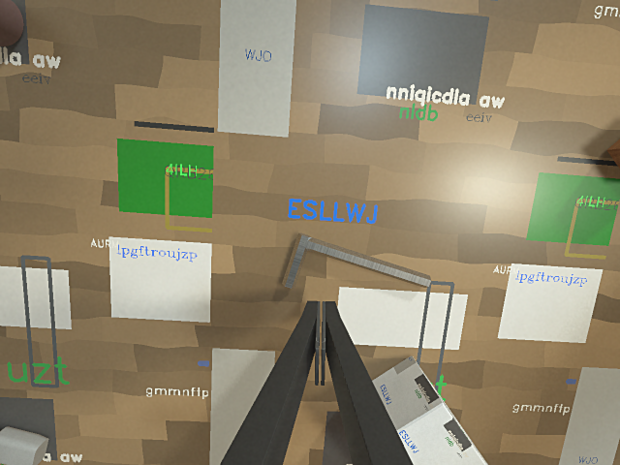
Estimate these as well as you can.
in-plane offset from the gripper's centerline to the surface at <314, 100>: Left 0.5cm; up 11.1cm
the plug horizontal offset from tool tip: Left 17.6cm
L/R of the hex key w.r.t. gripper: Right
Own-frame vertical end effector shift toward the hex key: Up
sideways alignment to the surface at <474, 386>: Right 9.9cm
shift to point the jaws at the surface at <177, 174>: Left 8.0cm; up 7.2cm
fingertips to the hex key along approach axis: 1.7cm
